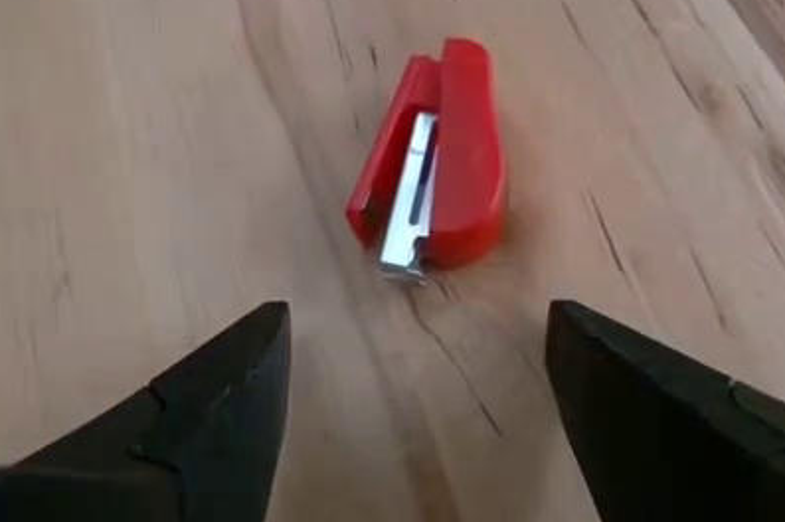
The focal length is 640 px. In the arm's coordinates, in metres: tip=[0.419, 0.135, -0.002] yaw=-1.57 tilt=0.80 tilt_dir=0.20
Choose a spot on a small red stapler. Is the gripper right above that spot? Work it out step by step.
Small red stapler: at (437, 157)
Spot straight below the gripper: (433, 334)
Offset right in the picture ≈ 0.004 m
Offset up in the picture ≈ 0.027 m
Picture right, in the arm's axes = (cos(yaw), sin(yaw)) = (cos(-1.57), sin(-1.57)) = (0.001, -1.000)
Picture up, in the arm's axes = (-sin(yaw), cos(yaw)) = (1.000, 0.001)
Move = offset right * picture right + offset up * picture up = 0.004 * (0.001, -1.000) + 0.027 * (1.000, 0.001) = (0.027, -0.004) m
Target = tip + move = (0.419, 0.135) + (0.027, -0.004) = (0.446, 0.131) m
Distance to move = sqrt(0.027^2 + (-0.004)^2) = 0.027 m
Lined up (within 0.02 m)? 0.027 >= 0.02, so no
